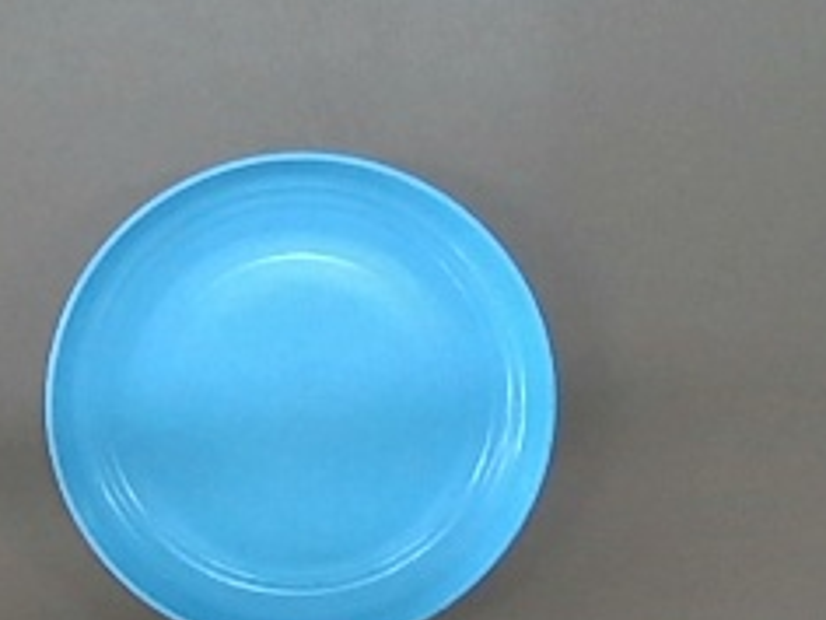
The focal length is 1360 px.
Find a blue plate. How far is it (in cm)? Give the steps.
Pixel: (299, 404)
Endpoints: (43, 404), (554, 404)
Span in pixels = 554 − 43 = 511 px
Real span ≈ 19.7 cm
Depth = focal length × real span ÷ span in pixels = 1360 × 19.7 ÷ 511 = 52.4 cm
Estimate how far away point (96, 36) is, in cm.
51.5
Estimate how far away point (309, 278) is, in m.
0.532
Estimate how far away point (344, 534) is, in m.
0.553
